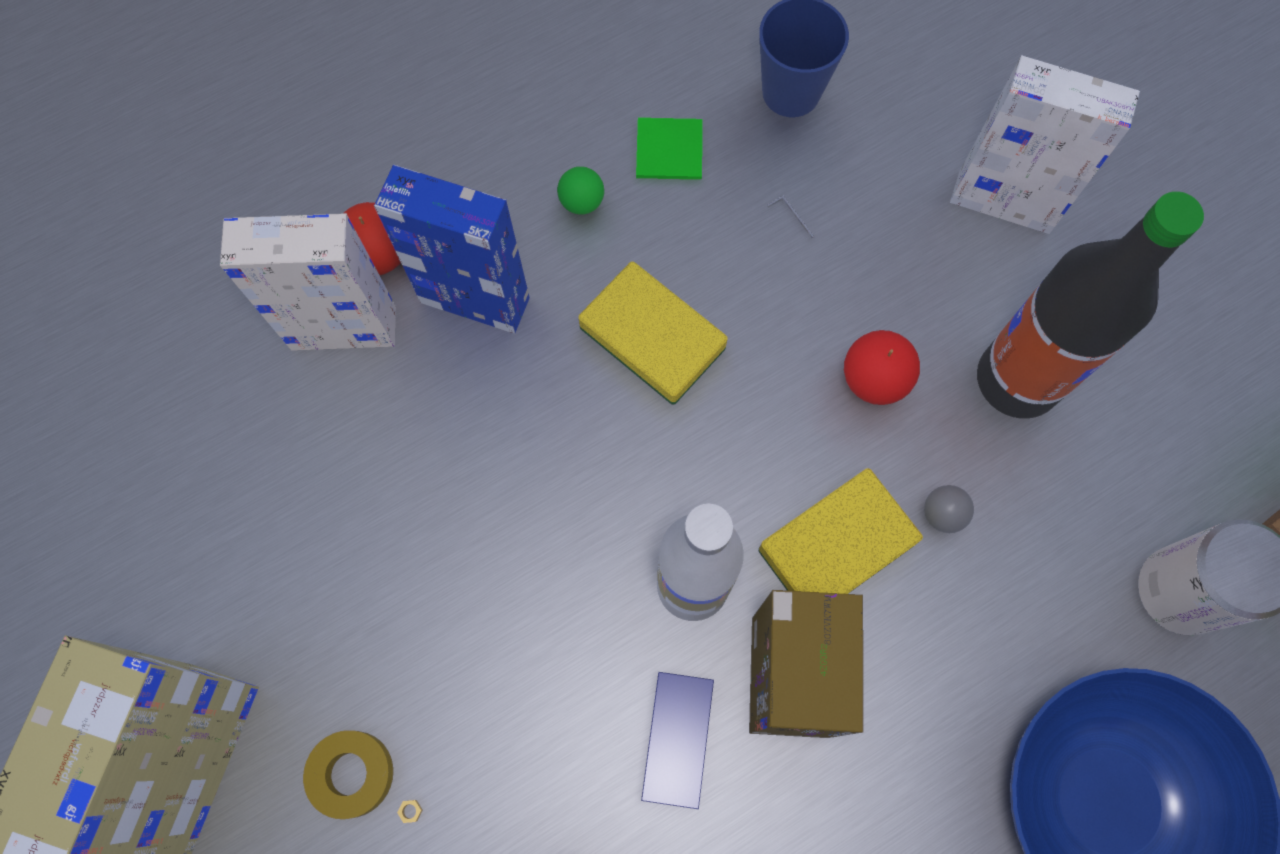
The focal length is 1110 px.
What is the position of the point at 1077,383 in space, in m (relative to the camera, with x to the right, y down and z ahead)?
(0.348, -0.035, 0.879)

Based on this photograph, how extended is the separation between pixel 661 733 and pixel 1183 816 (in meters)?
0.409

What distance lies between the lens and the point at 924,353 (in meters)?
0.977

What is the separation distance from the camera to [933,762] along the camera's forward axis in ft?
2.870

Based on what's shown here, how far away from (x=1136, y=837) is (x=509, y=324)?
65.2 cm

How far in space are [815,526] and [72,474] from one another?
632mm

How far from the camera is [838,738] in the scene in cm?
88.0

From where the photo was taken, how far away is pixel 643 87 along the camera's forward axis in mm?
1057

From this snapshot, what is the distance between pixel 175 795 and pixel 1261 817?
79.0cm

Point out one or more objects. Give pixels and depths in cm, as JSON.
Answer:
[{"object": "sponge", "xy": [652, 332], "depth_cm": 95.5}, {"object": "box", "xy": [678, 740], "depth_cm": 85.4}]

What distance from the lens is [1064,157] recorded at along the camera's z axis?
90.2 centimetres

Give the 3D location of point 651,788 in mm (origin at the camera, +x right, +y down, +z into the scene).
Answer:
(9, 276, 844)

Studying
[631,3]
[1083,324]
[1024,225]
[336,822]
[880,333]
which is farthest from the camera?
[631,3]

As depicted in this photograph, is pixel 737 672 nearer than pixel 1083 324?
No

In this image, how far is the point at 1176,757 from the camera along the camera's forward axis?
0.863 meters

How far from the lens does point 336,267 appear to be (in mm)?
823

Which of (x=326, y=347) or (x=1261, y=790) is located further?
(x=326, y=347)

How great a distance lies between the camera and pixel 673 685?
0.866 metres
